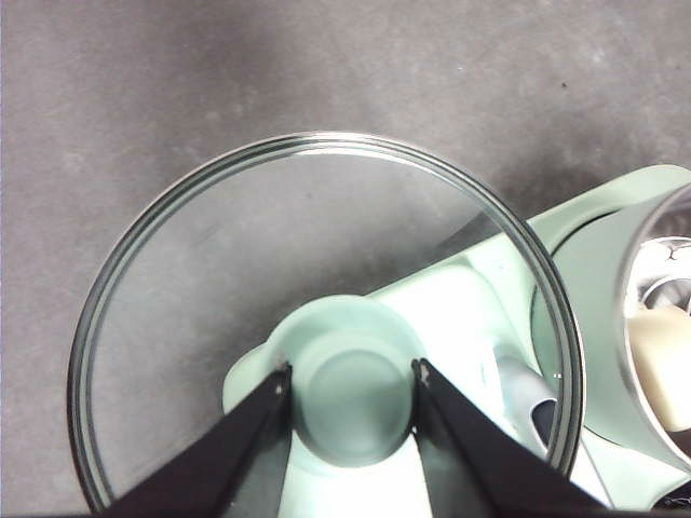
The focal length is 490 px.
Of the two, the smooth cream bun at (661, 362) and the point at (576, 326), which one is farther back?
The smooth cream bun at (661, 362)

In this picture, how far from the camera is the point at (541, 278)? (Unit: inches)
Roughly 6.2 inches

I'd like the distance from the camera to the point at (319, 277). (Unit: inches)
Roughly 14.2 inches

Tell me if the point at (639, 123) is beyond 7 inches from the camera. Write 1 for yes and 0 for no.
1

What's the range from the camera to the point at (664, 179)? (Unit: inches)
Roughly 13.4 inches

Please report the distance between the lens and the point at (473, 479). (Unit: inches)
Roughly 3.0 inches

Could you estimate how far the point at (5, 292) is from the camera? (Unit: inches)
Roughly 13.1 inches

